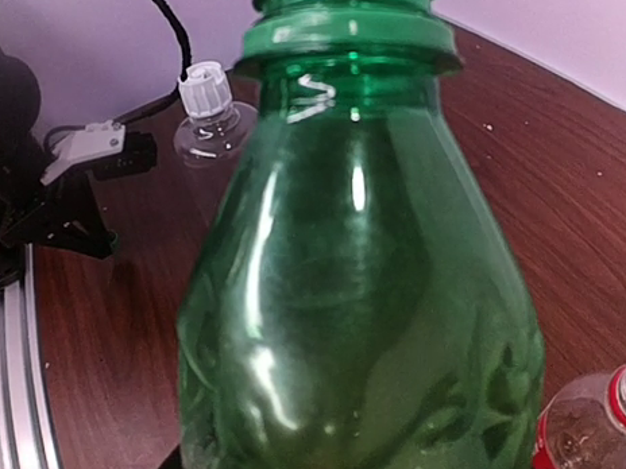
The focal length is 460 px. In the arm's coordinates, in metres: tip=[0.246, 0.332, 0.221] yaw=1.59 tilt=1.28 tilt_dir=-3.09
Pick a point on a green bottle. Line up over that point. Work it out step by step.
Green bottle: pixel (358, 271)
Spot straight below the gripper: (344, 432)
Gap right in the picture ≈ 0.008 m
Gap up in the picture ≈ 0.000 m
Picture right, in the arm's axes = (cos(yaw), sin(yaw)) = (cos(1.59), sin(1.59)) = (-0.019, 1.000)
Picture up, in the arm's axes = (-sin(yaw), cos(yaw)) = (-1.000, -0.019)
Move = gap right · picture right + gap up · picture up = 0.008 · (-0.019, 1.000) + 0.000 · (-1.000, -0.019) = (0.000, 0.008) m
New position = tip + move = (0.246, 0.332) + (0.000, 0.008) = (0.246, 0.340) m
Distance to move = √(0.000² + 0.008²) = 0.008 m
Lined up already (within 0.02 m)? 0.008 < 0.02, so yes
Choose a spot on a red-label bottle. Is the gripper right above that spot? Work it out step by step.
Red-label bottle: pixel (601, 440)
Spot straight below the gripper: (344, 432)
Gap right in the picture ≈ 0.095 m
Gap up in the picture ≈ 0.008 m
Picture right, in the arm's axes = (cos(yaw), sin(yaw)) = (cos(1.59), sin(1.59)) = (-0.019, 1.000)
Picture up, in the arm's axes = (-sin(yaw), cos(yaw)) = (-1.000, -0.019)
Move = gap right · picture right + gap up · picture up = 0.095 · (-0.019, 1.000) + 0.008 · (-1.000, -0.019) = (-0.010, 0.095) m
New position = tip + move = (0.246, 0.332) + (-0.010, 0.095) = (0.236, 0.427) m
Distance to move = √((-0.010)² + 0.095²) = 0.096 m
Lined up (within 0.02 m)? 0.096 ≥ 0.02, so no
